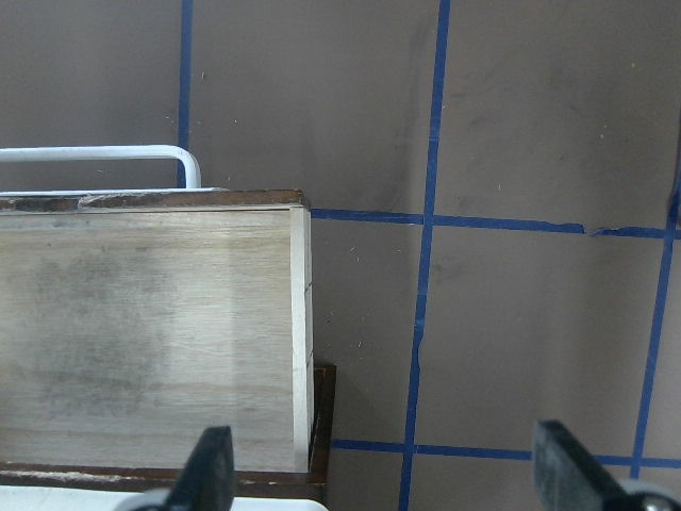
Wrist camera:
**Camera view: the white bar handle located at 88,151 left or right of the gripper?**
left

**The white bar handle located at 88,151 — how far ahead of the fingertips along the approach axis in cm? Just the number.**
18.2

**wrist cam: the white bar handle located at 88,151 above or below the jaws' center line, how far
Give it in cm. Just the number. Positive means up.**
11.0

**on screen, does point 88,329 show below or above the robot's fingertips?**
above

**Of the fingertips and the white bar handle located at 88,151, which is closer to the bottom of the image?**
the fingertips

